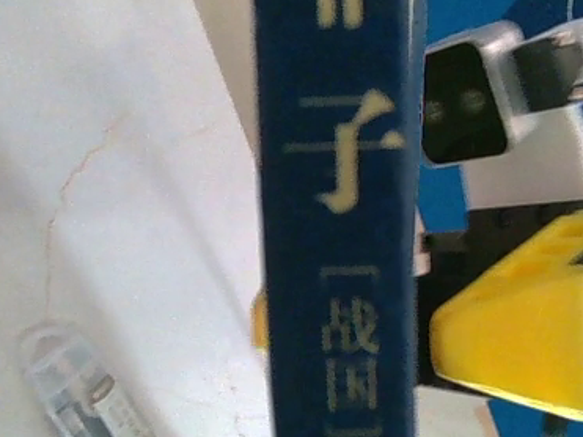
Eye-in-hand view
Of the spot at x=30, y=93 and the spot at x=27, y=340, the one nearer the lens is the spot at x=27, y=340.
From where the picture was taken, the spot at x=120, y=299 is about 41.1 cm away.
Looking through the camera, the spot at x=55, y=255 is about 37.7 cm away.
